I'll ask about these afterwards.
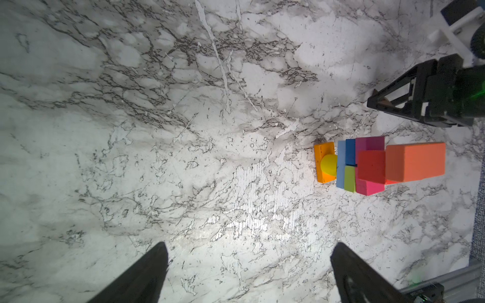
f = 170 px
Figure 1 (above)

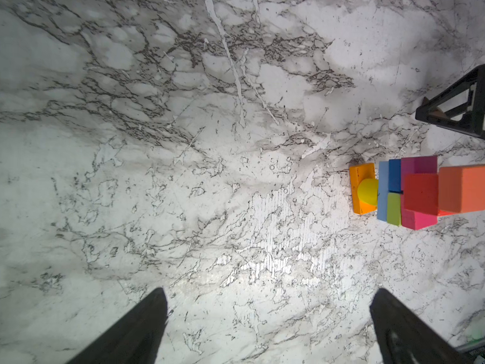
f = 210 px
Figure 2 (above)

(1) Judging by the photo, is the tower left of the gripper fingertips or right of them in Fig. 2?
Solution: right
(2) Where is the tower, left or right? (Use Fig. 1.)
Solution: right
